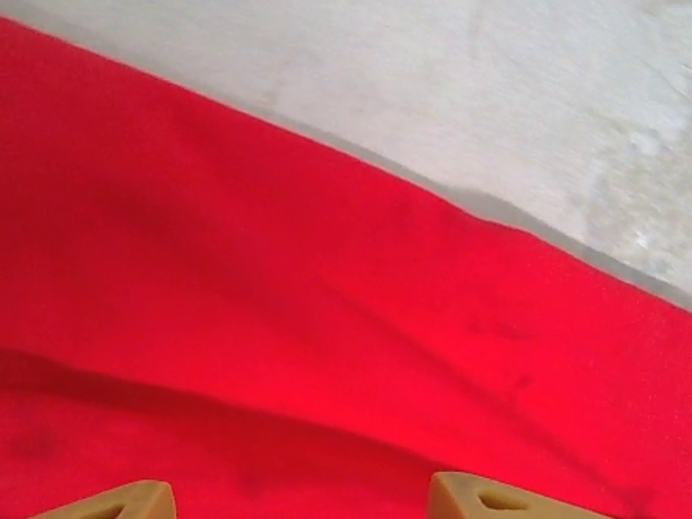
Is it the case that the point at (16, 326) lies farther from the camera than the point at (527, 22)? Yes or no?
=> no
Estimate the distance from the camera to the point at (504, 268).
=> Looking through the camera, the point at (504, 268) is about 20.4cm away.
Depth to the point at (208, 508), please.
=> From the viewpoint of this photo, the point at (208, 508) is 16.2cm away.
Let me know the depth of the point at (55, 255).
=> Relative to the camera, the point at (55, 255) sits at a depth of 14.6cm.
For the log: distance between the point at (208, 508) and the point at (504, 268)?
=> The real-world distance between the point at (208, 508) and the point at (504, 268) is approximately 11.7cm.
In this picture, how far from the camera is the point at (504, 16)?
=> From where the picture was taken, the point at (504, 16) is about 20.9cm away.
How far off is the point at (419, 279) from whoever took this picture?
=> From where the picture was taken, the point at (419, 279) is about 19.1cm away.
